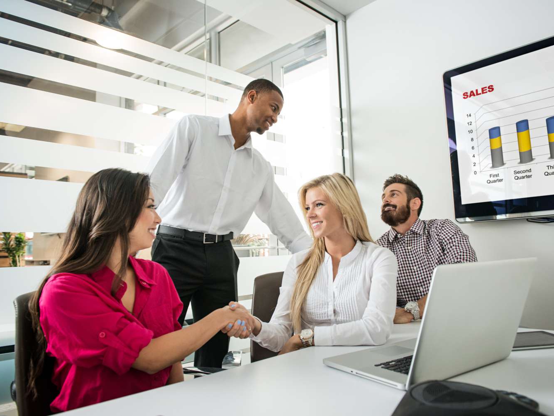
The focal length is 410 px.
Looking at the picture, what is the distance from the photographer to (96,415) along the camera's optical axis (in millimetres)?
780

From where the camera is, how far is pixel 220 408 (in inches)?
31.5

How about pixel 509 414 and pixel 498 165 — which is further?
pixel 498 165

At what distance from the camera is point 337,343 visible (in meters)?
1.32

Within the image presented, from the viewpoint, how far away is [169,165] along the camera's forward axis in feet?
6.60

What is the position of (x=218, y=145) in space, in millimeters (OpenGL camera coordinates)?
(-318, 344, -2234)

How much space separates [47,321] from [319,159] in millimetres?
2676

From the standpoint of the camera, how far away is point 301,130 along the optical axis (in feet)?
11.0

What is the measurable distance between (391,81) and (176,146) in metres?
2.03

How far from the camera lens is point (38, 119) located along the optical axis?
191 centimetres

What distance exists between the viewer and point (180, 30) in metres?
2.55

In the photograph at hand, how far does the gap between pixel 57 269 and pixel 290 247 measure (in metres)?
1.56

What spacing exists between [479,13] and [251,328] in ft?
8.80

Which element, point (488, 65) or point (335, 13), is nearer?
point (488, 65)

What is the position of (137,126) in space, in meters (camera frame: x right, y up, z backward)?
(-0.78, 0.46, -2.29)

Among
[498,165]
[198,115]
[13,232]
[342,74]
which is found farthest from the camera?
[342,74]

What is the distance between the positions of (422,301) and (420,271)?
281mm

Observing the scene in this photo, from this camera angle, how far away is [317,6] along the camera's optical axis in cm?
345

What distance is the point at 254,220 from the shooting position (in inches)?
113

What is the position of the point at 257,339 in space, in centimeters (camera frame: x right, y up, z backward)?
(-7, -47, -144)

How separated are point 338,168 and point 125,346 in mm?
2717

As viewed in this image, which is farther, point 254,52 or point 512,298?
point 254,52

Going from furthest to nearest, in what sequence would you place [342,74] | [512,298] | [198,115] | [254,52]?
[342,74], [254,52], [198,115], [512,298]
